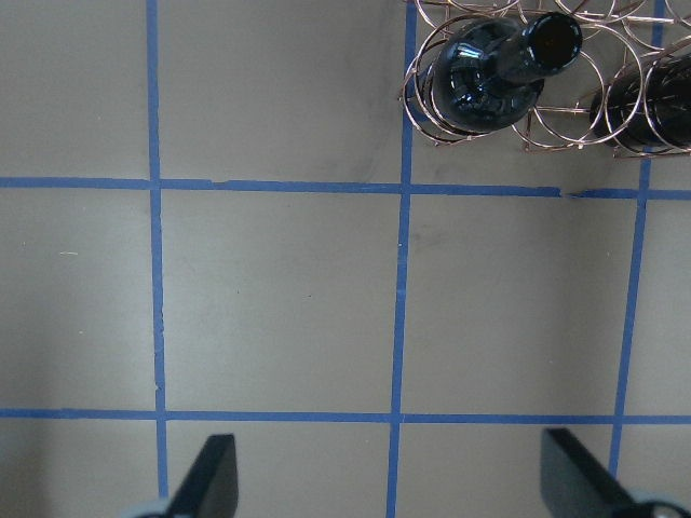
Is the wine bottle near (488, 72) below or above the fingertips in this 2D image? In the 2D image, the wine bottle near (488, 72) is above the fingertips.
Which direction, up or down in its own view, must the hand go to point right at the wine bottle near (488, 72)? Up, in its own frame.
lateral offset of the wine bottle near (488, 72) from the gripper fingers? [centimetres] 6.9 centimeters to the right.
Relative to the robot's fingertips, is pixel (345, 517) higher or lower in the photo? Pixel (345, 517) is lower in the photo.
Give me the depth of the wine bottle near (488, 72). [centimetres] Estimated at 29.0 centimeters.
